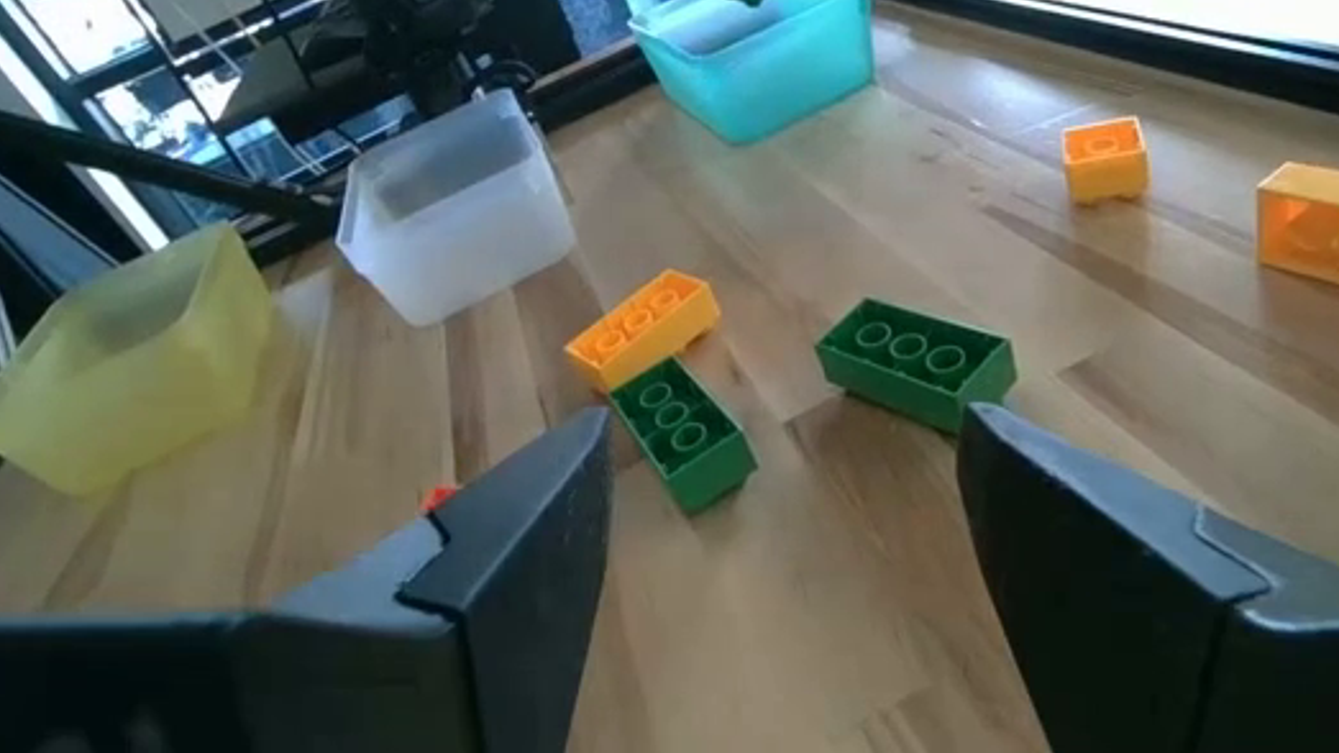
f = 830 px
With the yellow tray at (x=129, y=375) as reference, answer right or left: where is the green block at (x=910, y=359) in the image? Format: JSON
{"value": "right"}

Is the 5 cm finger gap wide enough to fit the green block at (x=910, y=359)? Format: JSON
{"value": true}

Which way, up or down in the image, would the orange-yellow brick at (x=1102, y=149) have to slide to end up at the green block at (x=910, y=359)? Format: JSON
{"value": "down"}

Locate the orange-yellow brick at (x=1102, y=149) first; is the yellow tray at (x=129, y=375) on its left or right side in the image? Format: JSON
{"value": "left"}

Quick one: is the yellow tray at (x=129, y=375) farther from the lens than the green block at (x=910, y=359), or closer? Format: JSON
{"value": "farther"}

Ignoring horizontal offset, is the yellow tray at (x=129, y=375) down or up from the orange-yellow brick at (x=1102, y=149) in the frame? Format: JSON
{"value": "down"}

